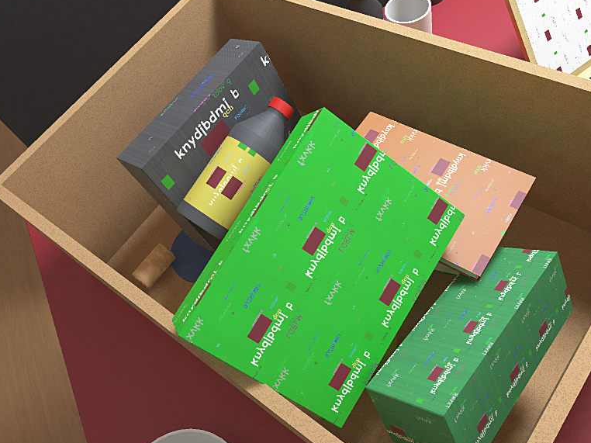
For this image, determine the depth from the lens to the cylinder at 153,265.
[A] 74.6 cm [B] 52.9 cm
[A] 74.6 cm
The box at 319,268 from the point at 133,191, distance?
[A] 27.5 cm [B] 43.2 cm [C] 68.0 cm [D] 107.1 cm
[B] 43.2 cm
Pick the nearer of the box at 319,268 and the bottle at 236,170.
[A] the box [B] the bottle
[A] the box
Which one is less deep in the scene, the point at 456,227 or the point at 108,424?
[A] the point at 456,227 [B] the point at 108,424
[A] the point at 456,227
